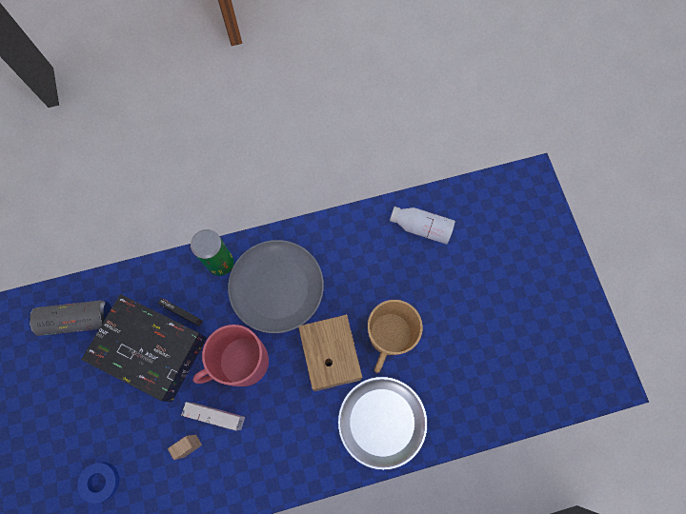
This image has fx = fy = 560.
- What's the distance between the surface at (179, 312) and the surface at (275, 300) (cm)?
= 18
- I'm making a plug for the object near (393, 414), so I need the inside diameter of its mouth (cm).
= 15
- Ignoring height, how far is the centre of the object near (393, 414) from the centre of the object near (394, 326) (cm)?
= 16
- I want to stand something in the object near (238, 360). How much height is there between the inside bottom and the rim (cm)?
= 12
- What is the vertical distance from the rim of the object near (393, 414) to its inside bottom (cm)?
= 1
